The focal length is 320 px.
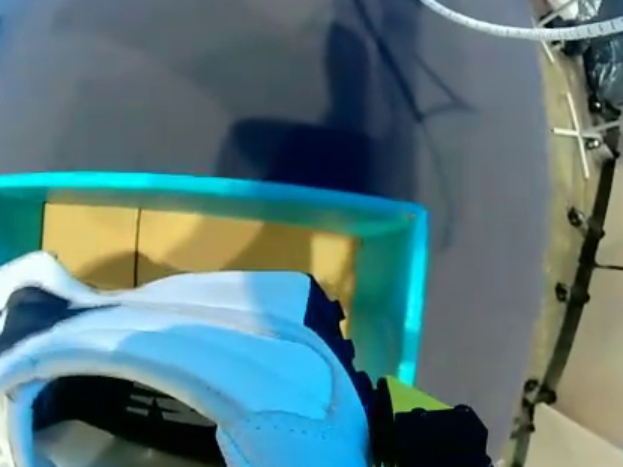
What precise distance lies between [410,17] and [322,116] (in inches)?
7.07

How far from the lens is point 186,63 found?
28.9cm

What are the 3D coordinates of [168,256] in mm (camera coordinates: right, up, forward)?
(-136, -19, 280)

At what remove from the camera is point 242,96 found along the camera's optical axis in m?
0.29

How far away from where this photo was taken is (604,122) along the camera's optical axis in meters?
1.18

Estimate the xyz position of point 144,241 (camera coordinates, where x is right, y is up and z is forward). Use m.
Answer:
(-0.162, -0.005, 0.278)

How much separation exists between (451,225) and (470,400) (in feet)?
0.68

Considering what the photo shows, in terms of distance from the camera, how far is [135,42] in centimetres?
28.6

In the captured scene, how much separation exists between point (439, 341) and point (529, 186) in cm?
21.1

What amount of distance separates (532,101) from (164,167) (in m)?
0.44

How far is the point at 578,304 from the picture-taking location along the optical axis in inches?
41.63

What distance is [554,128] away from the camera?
1.14 m

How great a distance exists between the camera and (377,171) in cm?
29.7

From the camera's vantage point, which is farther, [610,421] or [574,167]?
[574,167]

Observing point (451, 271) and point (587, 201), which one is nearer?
point (451, 271)

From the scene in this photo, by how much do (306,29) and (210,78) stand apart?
0.377 feet

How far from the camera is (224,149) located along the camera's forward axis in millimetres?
289

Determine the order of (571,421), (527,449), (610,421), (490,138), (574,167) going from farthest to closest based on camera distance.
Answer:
(574,167) → (527,449) → (571,421) → (610,421) → (490,138)

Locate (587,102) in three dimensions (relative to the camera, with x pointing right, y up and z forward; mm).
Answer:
(1514, 801, 1177)

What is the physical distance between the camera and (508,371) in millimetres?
302

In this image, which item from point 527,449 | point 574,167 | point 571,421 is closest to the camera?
point 571,421

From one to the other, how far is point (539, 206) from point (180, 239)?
0.40 meters

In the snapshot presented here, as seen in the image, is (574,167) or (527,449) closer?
(527,449)
